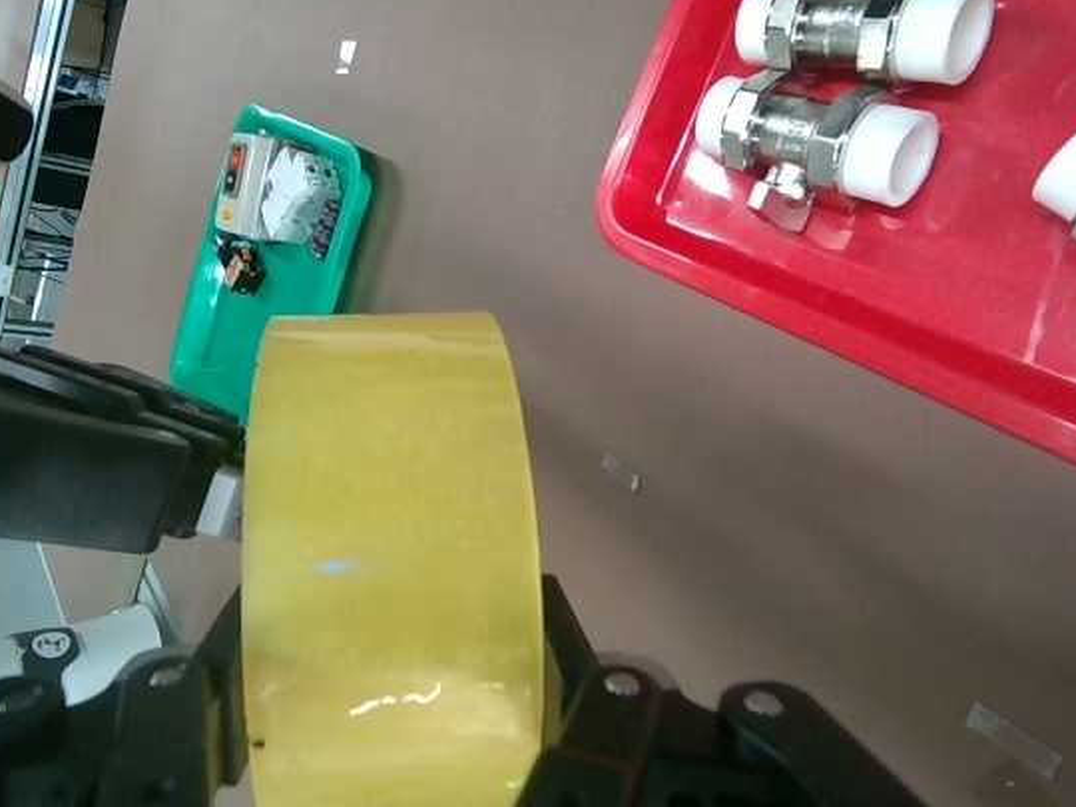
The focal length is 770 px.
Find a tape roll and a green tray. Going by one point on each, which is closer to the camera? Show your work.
Tape roll: pixel (391, 552), depth ≈ 12.7 cm
Green tray: pixel (224, 323), depth ≈ 83.9 cm
Comparison: 12.7 < 83.9
Closer to the camera: tape roll
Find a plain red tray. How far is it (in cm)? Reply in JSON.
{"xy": [959, 293], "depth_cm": 33.2}
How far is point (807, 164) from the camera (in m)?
0.34
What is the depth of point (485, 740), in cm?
12.4
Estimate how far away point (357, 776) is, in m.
0.12
